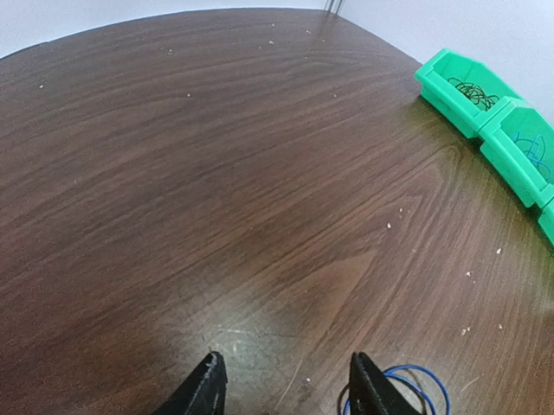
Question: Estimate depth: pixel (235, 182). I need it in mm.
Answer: Somewhere near 181 millimetres.

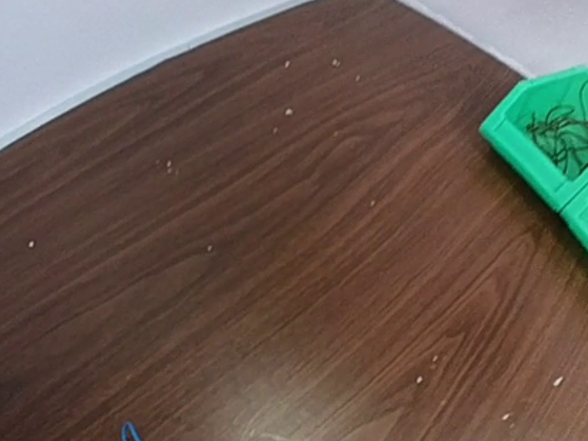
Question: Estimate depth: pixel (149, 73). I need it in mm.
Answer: Somewhere near 512 millimetres.

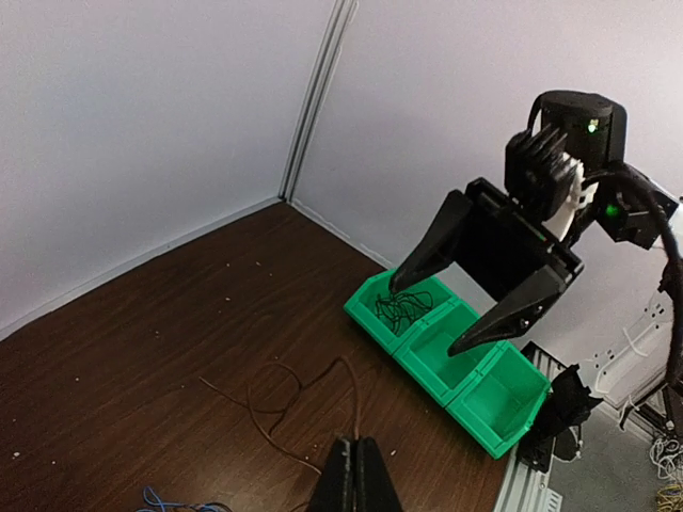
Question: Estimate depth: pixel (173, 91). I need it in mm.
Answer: Somewhere near 462 millimetres.

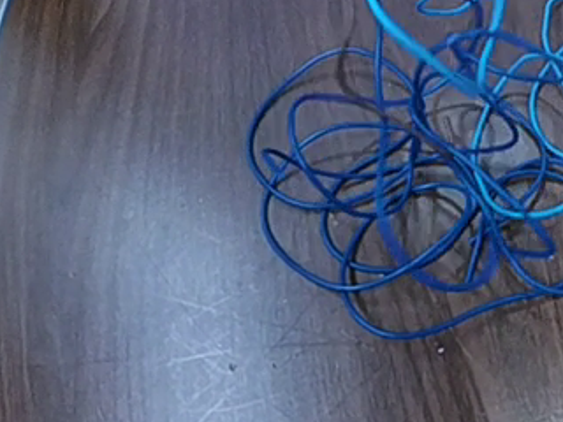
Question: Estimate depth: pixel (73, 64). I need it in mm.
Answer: Somewhere near 330 millimetres.

